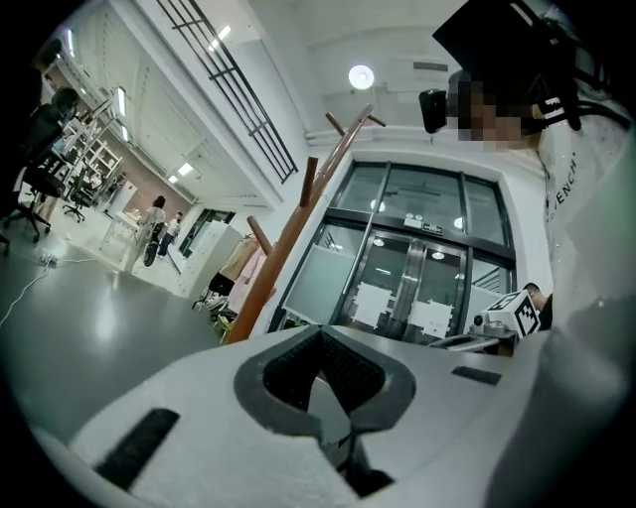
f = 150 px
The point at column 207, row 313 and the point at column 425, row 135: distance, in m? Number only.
5.73

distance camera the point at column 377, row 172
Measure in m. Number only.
3.55

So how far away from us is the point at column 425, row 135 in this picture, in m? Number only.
2.55

